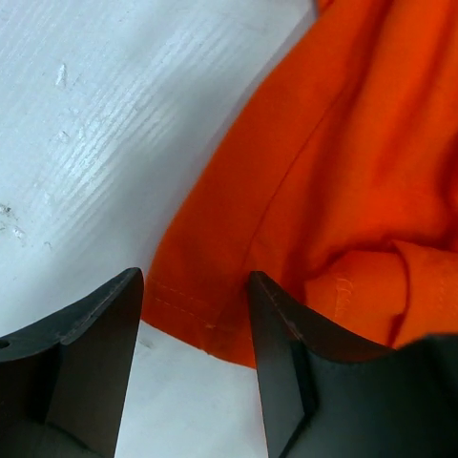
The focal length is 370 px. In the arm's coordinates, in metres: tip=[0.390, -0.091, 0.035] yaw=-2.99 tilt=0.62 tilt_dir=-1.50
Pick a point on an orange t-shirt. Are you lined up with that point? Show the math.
Orange t-shirt: at (365, 162)
Going straight down, the gripper lands at: (195, 277)
Error right in the picture: about 0.060 m
Error up in the picture: about 0.046 m
Picture right, in the arm's axes = (cos(yaw), sin(yaw)) = (cos(-2.99), sin(-2.99)) = (-0.989, -0.151)
Picture up, in the arm's axes = (-sin(yaw), cos(yaw)) = (0.151, -0.989)
Move = error right * picture right + error up * picture up = 0.060 * (-0.989, -0.151) + 0.046 * (0.151, -0.989) = (-0.052, -0.055) m
New position = tip + move = (0.390, -0.091) + (-0.052, -0.055) = (0.338, -0.146) m
Length of the move = sqrt((-0.052)^2 + (-0.055)^2) = 0.076 m
Lined up (within 0.02 m)? 0.076 >= 0.02, so no
